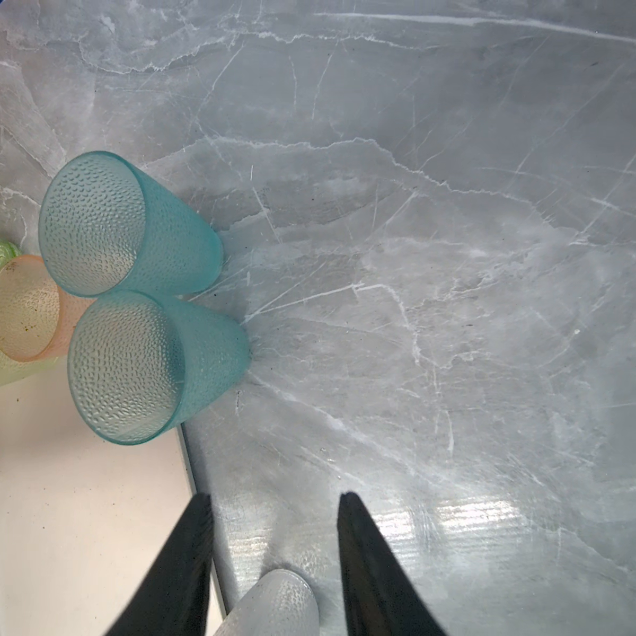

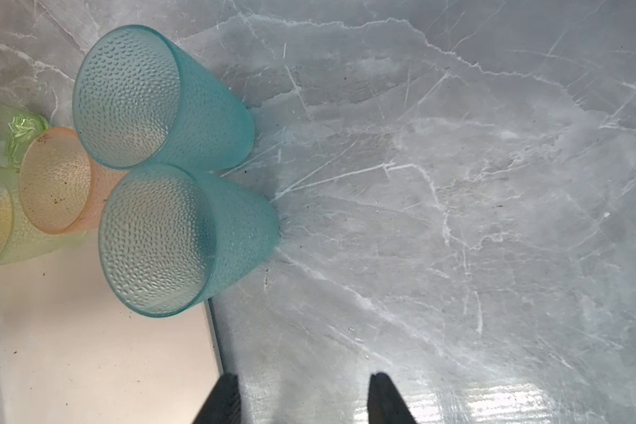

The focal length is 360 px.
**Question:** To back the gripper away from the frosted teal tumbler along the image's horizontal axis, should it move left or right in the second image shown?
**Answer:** right

